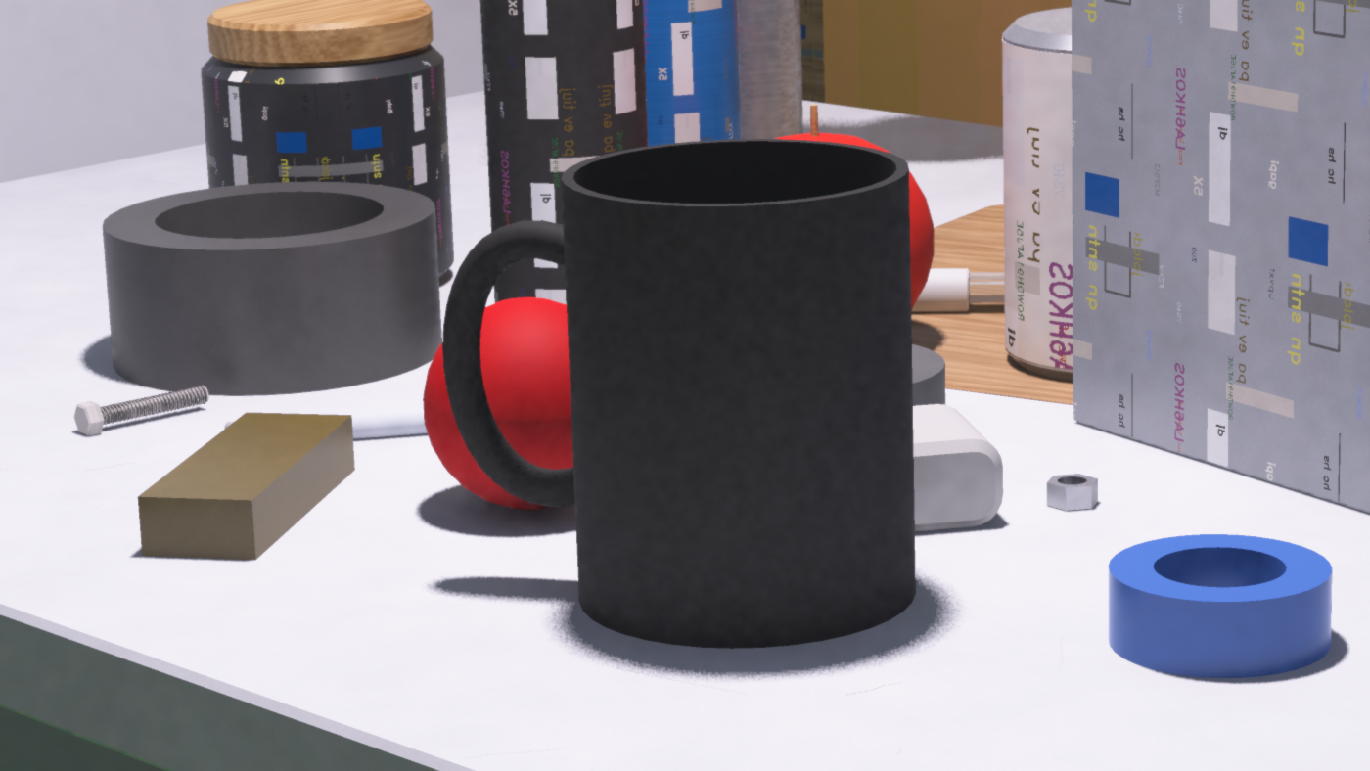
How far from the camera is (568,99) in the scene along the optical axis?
109.4 cm

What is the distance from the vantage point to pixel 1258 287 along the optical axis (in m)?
0.949

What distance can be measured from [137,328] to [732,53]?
230mm

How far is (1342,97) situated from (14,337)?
1.623 ft

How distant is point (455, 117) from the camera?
1576 millimetres

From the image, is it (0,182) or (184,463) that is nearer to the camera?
(184,463)

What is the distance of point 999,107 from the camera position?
5.785ft

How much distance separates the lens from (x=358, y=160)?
3.926ft

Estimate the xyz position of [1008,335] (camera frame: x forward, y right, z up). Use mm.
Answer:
(1093, 104, 16)

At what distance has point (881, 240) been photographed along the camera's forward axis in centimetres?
82.9

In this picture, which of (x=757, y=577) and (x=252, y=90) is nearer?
(x=757, y=577)

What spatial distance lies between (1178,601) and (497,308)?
9.09 inches

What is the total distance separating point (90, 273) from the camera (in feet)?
4.189

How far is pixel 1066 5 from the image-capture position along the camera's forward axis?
5.638 feet

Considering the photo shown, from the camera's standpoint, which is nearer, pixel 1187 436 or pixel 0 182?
pixel 1187 436

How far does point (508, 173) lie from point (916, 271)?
0.136 m

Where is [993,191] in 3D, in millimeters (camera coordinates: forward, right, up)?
(1371, 124, 78)
